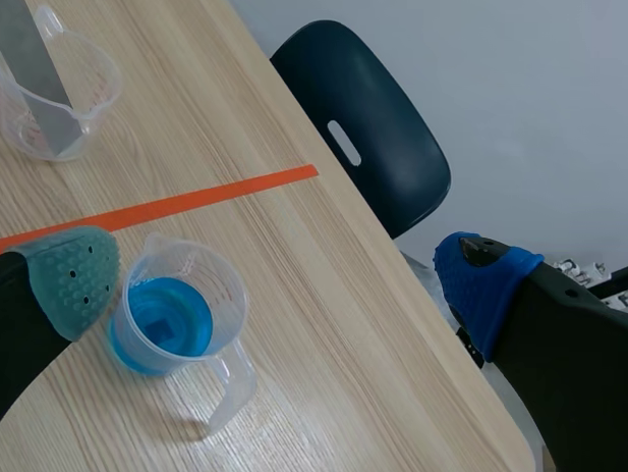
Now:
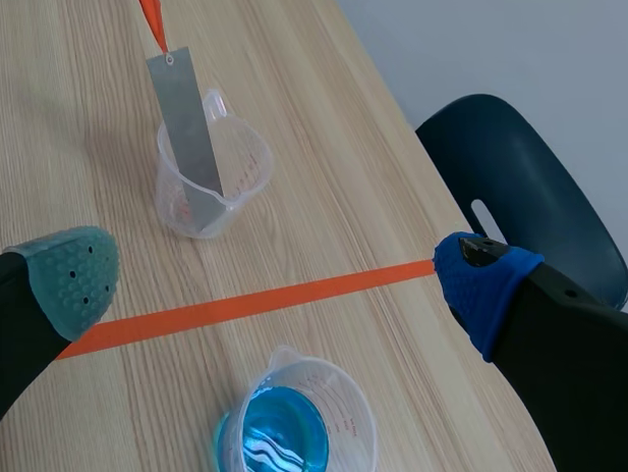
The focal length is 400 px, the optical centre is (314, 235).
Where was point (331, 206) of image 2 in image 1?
[191, 127]
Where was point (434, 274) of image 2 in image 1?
[294, 182]
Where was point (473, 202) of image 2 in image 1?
[329, 123]
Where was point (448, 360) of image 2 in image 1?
[312, 250]
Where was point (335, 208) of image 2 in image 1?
[196, 129]
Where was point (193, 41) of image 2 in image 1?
out of view
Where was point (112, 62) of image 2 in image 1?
out of view
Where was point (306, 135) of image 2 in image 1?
[158, 59]
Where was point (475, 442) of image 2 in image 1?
[339, 309]
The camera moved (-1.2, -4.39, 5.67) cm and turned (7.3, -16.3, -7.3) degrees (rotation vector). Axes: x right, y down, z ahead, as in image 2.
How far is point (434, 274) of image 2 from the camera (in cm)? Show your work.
Match in image 1: (294, 182)
Lens distortion: small
With the camera's turn undone = (294, 182) rotated by (-7.3, 16.3, 7.3) degrees = (413, 238)
Shift in y = 238 - 274 = -36 px
Pixels from centre = 238 - 235 = 3 px
Depth = (focal length * move down - pixels from centre * move ahead) / shift = (400 * (-4.39) - 3 * 5.67) / (-36) = (-1756 - 17.01) / (-36) = -1773.01 / (-36) = 49.3 cm
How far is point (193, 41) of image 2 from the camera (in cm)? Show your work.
Match in image 1: out of view, so can't triangulate
Depth ≈ 51.1 cm
